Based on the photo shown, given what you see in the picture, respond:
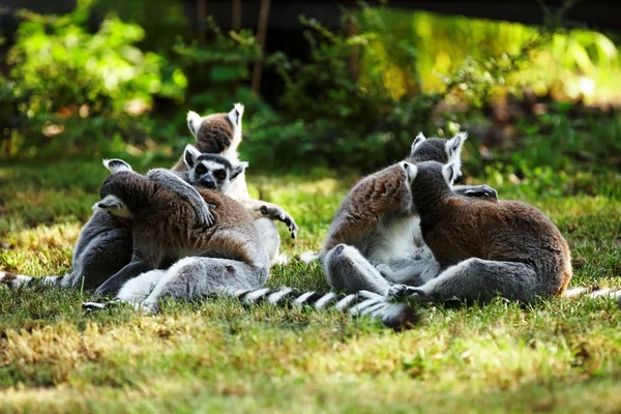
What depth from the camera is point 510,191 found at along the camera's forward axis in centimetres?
1667

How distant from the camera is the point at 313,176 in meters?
19.0

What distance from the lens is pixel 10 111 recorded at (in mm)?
19547

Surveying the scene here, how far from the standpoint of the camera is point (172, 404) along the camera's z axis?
6.43 metres

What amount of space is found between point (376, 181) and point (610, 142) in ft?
30.0

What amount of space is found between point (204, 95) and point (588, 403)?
16.3 metres

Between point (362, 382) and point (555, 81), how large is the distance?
2158cm

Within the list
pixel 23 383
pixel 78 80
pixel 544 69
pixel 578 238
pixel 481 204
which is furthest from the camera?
pixel 544 69

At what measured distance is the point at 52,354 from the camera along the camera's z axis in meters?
7.90

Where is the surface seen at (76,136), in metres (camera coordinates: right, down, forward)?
(-3.04, -0.92, 20.94)

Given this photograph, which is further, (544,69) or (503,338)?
(544,69)

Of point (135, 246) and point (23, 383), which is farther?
point (135, 246)

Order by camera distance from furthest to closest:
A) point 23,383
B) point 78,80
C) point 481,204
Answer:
1. point 78,80
2. point 481,204
3. point 23,383

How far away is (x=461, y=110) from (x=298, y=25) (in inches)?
167

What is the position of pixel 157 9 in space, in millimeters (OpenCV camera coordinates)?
(-2455, -3170, 25953)

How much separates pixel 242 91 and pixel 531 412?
1597 cm

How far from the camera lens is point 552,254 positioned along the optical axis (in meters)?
9.45

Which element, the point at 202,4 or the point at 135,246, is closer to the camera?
the point at 135,246

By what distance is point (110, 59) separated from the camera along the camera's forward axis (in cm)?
2464

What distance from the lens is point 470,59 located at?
18109mm

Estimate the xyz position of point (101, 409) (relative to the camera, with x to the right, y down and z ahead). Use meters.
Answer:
(-0.83, 0.80, 6.39)

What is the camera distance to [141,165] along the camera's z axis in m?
19.1

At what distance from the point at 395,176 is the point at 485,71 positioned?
7.15 meters
